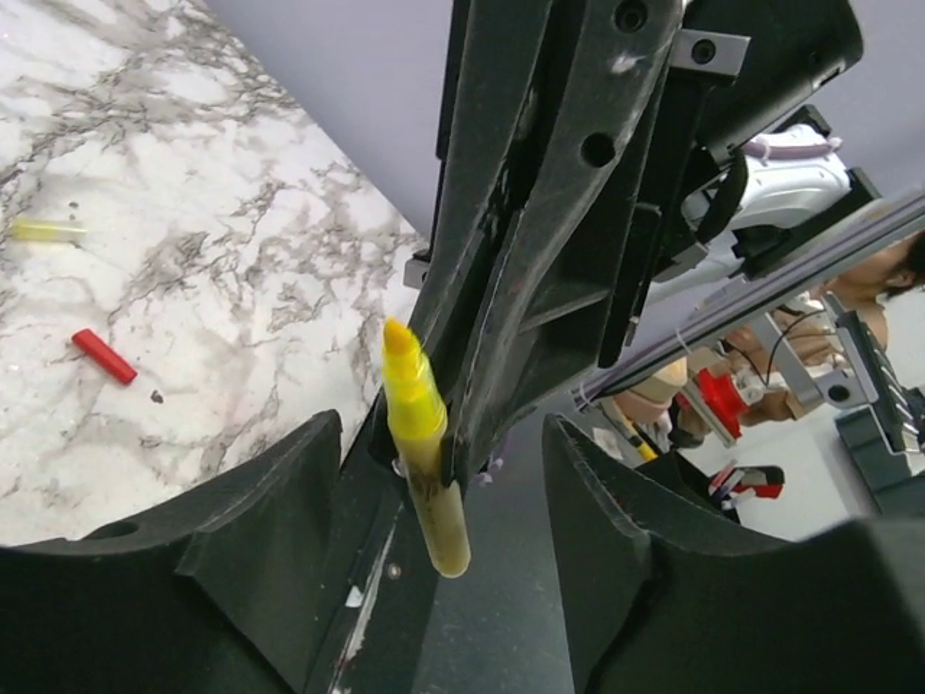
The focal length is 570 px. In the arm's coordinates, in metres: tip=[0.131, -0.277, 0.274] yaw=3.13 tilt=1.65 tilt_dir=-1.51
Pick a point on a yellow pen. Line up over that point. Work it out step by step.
Yellow pen: at (412, 396)
Where the gripper would land: (441, 425)
Error right in the picture ≈ -0.035 m
Error up in the picture ≈ -0.031 m (as if seen from straight overhead; perspective puts the point's pixel above the landing spot)
Picture right, in the arm's axes = (cos(yaw), sin(yaw)) = (cos(3.13), sin(3.13)) = (-1.000, 0.012)
Picture up, in the arm's axes = (-sin(yaw), cos(yaw)) = (-0.012, -1.000)
Move = error right × picture right + error up × picture up = -0.035 × (-1.000, 0.012) + (-0.031) × (-0.012, -1.000) = (0.035, 0.031) m
Target = tip + move = (0.131, -0.277) + (0.035, 0.031) = (0.166, -0.246) m
Distance to move = √(0.035² + 0.031²) = 0.047 m
Lined up before the move (within 0.02 m)? 0.047 ≥ 0.02, so no
